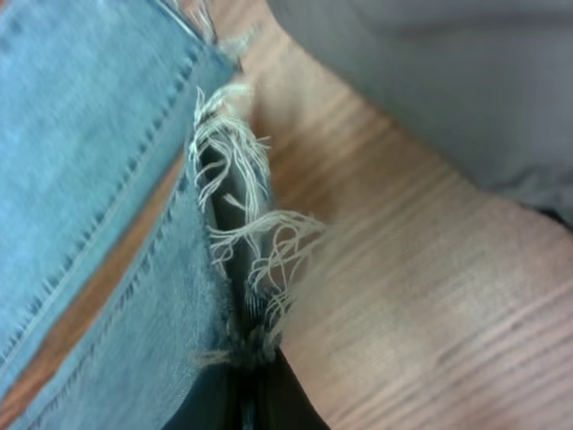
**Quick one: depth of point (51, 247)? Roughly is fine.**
27 centimeters from the camera.

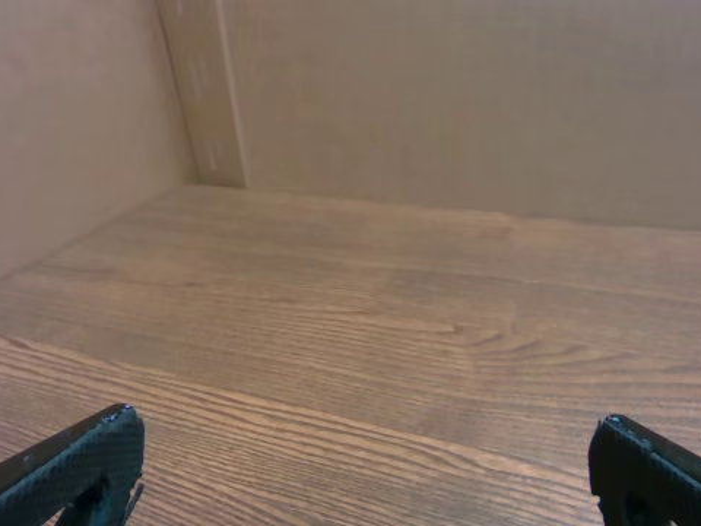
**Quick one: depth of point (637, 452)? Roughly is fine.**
8 centimeters from the camera.

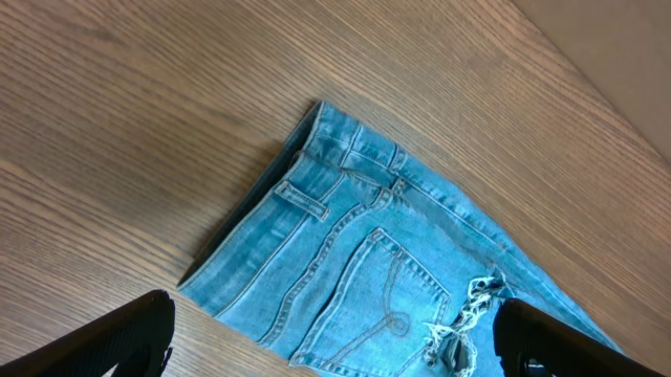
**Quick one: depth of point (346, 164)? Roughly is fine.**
32 centimeters from the camera.

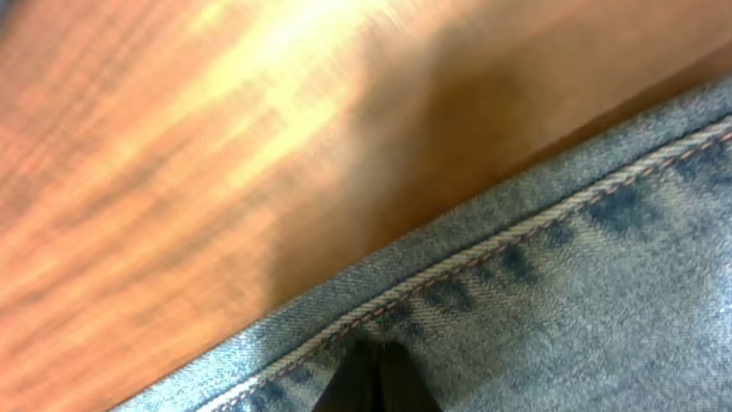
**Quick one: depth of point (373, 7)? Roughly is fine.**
8 centimeters from the camera.

